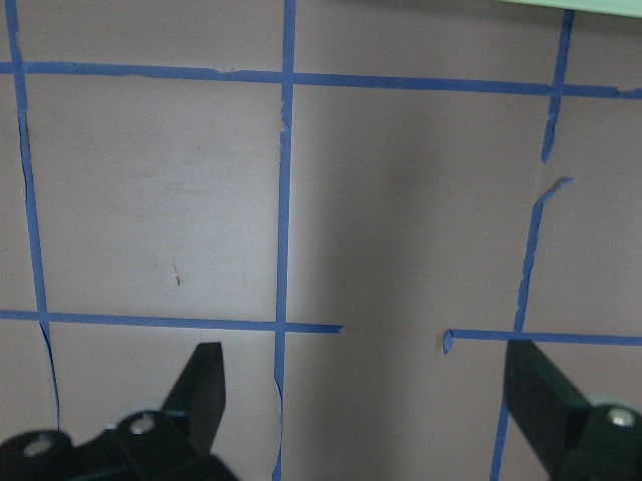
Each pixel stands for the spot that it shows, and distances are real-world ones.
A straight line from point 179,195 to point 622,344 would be 463 mm long.
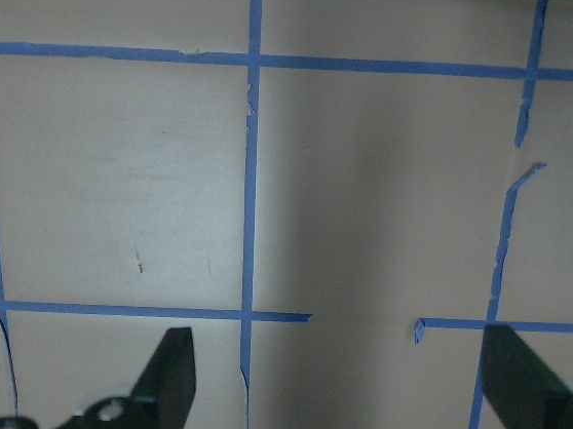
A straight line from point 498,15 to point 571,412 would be 385 mm long.
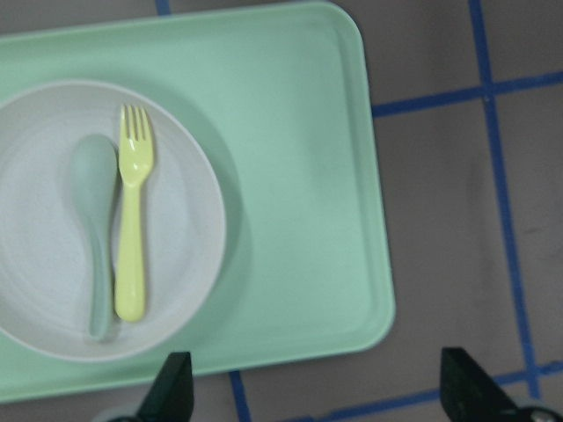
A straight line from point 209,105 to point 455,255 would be 230 mm long.
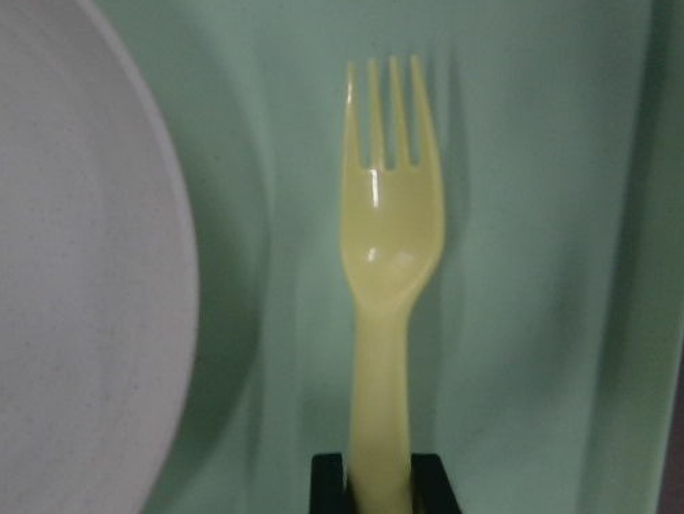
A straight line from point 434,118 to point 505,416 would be 82 mm long.
